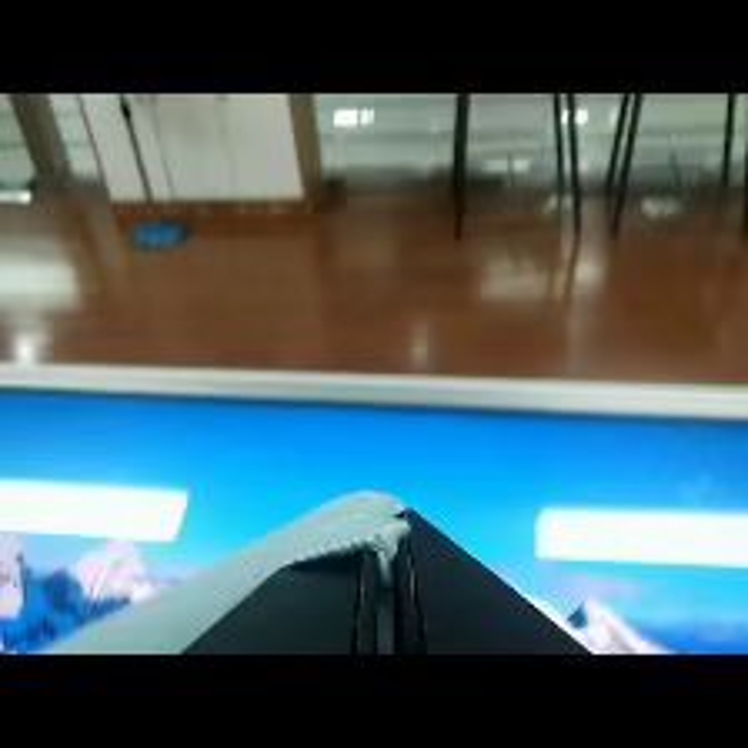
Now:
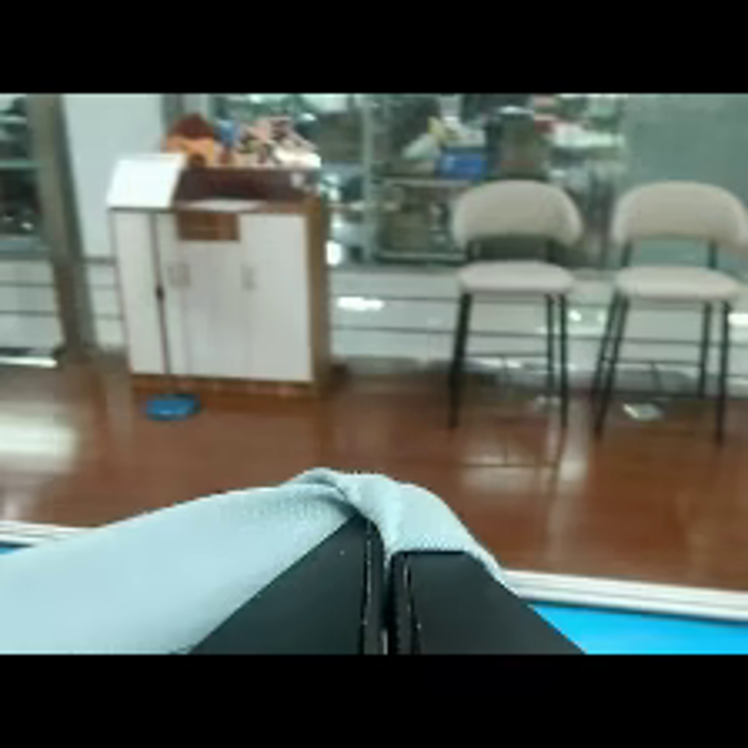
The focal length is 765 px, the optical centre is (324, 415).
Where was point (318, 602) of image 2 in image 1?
on the gripper
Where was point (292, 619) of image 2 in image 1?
on the gripper
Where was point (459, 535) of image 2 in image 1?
moved
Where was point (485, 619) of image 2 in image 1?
on the gripper
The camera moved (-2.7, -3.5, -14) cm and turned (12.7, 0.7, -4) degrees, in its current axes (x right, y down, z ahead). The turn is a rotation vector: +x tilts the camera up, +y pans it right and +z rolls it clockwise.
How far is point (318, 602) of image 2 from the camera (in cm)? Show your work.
In image 1: it moves with the camera, so can't triangulate
Estimated depth ~ 11.3 cm
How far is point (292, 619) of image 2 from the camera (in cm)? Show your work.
In image 1: it moves with the camera, so can't triangulate
Estimated depth ~ 10.7 cm
